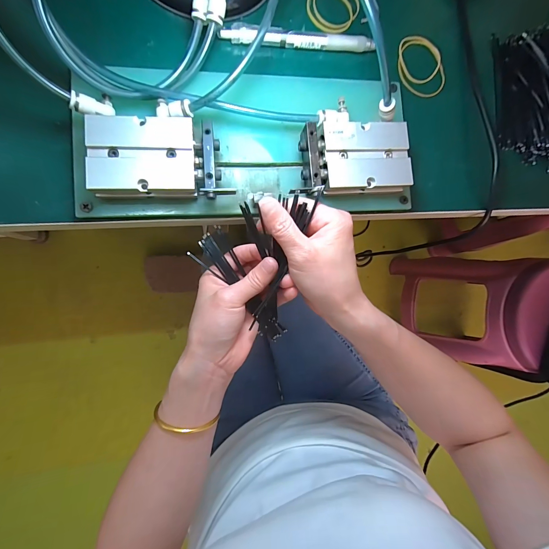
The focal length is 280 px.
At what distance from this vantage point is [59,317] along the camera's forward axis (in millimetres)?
903

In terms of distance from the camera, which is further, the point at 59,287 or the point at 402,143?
the point at 59,287

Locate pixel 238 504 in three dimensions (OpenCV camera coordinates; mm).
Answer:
(-35, 225, 273)

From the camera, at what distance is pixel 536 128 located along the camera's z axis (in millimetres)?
276

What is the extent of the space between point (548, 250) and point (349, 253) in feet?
4.805

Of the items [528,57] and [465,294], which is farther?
[465,294]

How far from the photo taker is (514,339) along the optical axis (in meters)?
0.630

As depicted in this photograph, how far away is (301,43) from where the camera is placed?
24.9cm

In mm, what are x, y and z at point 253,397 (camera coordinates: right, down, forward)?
(-35, 204, 464)

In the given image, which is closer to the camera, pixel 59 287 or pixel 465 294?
pixel 59 287

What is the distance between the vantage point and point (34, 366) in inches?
34.00

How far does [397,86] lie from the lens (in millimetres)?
258

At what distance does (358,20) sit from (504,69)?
0.528ft

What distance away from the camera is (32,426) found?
2.746ft

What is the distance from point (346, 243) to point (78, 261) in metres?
0.965

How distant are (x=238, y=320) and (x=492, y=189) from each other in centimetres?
27.3

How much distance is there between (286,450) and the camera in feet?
1.070

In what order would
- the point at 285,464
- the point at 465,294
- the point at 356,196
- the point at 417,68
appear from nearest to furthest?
the point at 356,196 → the point at 417,68 → the point at 285,464 → the point at 465,294

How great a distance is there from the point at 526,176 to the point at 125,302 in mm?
1009

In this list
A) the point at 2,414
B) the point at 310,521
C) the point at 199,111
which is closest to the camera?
the point at 310,521

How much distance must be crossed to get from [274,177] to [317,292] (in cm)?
10.5

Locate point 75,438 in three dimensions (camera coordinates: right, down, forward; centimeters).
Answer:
(-61.9, 51.1, 86.7)

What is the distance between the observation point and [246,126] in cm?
23.4
